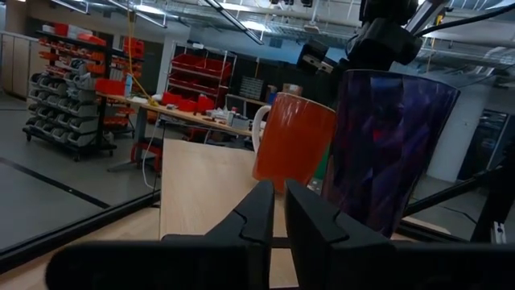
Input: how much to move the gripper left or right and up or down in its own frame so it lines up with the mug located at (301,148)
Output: Right: 4.5 cm, down: 6.4 cm
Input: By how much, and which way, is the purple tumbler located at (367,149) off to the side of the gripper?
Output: Right: 6.8 cm
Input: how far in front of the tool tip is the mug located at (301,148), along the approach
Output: ~23.0 cm
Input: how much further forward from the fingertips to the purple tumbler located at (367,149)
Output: ~8.1 cm
